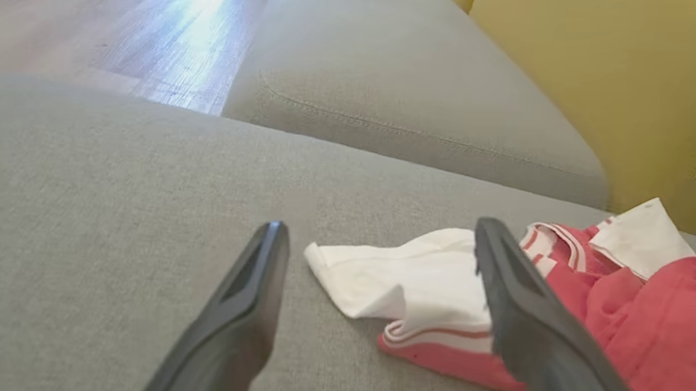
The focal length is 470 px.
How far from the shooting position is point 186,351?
0.074 metres

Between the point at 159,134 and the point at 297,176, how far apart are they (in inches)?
4.35

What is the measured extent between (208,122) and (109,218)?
16.3 cm

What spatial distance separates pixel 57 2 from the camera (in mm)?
1450

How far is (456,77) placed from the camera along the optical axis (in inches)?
28.36

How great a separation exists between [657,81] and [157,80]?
1105mm

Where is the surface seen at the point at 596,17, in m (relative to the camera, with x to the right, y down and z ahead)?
(0.472, -0.338, 0.861)

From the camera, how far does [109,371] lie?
199mm

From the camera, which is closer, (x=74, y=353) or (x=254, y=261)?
(x=254, y=261)

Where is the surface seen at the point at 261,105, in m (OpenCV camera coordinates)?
(-0.105, -0.110, 0.586)

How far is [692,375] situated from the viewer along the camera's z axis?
224 millimetres

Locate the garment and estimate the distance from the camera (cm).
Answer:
[686, 347], 23.1 cm

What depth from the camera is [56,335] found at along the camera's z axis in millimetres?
206

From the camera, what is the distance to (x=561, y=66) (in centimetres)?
93.5

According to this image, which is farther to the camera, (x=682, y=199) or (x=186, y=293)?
(x=682, y=199)

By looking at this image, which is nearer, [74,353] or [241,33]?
[74,353]

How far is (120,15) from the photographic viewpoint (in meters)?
1.515

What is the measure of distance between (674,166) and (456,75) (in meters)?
0.342
